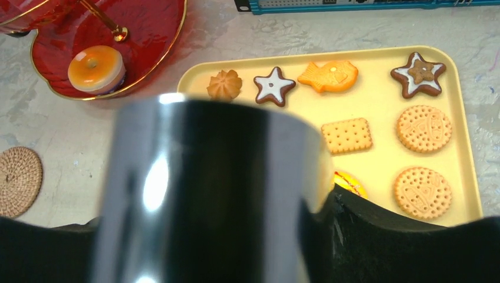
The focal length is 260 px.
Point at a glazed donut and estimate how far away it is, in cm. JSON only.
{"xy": [96, 70], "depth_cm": 32.0}
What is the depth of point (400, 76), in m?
0.267
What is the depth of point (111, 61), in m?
0.325
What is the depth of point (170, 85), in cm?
33.6
